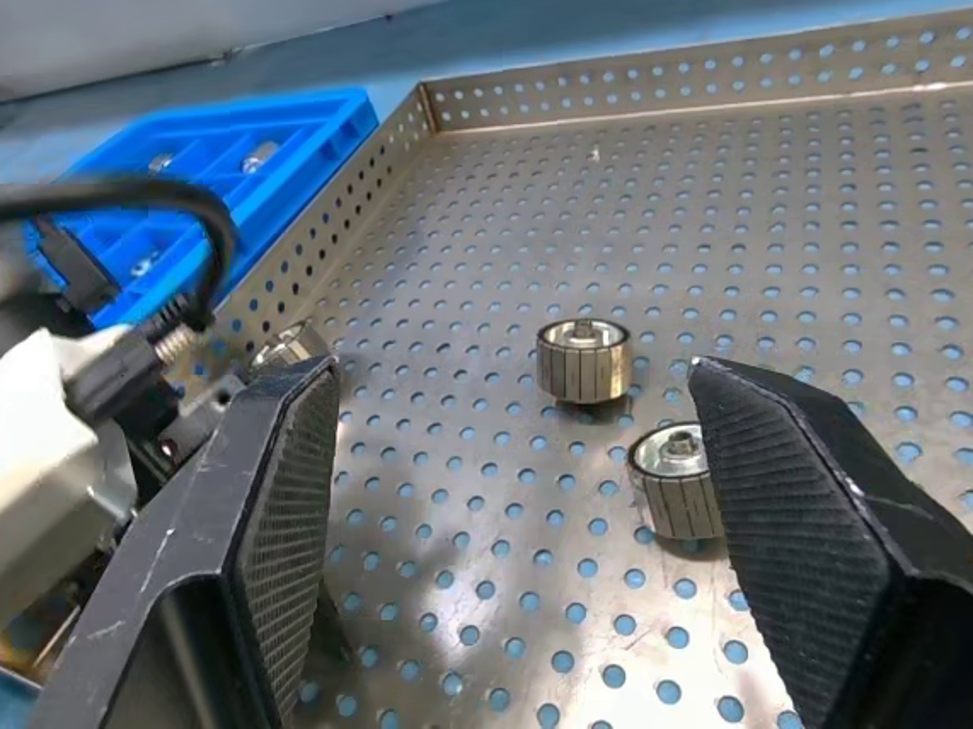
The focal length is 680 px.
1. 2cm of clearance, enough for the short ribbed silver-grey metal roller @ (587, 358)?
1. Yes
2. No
2. No
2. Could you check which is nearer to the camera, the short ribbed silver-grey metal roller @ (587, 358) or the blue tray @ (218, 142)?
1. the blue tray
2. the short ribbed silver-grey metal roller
2. the short ribbed silver-grey metal roller
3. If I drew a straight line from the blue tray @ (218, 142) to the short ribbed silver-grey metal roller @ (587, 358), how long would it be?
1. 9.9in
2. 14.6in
2. 14.6in
